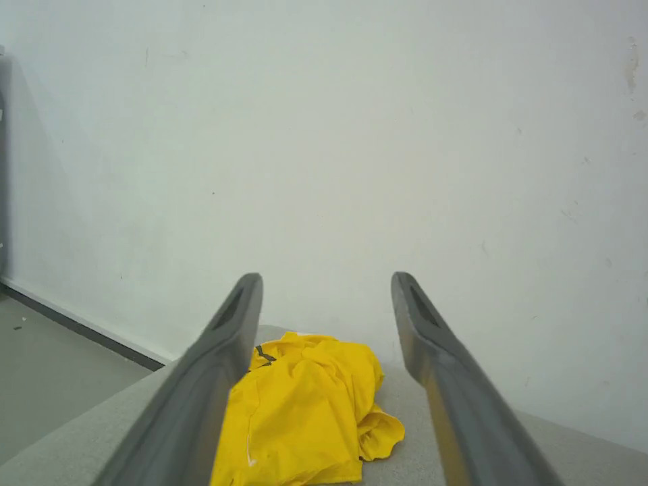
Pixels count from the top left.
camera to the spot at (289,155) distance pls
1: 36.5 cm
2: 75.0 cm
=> 2
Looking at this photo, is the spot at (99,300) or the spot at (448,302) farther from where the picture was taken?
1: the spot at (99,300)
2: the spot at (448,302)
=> 1
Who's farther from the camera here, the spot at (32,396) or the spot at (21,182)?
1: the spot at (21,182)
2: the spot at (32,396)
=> 1
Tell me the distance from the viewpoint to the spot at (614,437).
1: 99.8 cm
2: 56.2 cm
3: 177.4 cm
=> 2
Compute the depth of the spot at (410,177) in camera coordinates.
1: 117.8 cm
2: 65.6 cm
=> 2
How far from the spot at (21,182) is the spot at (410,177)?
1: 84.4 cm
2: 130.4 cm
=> 2
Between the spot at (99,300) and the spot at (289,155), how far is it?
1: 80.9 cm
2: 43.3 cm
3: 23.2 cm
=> 1
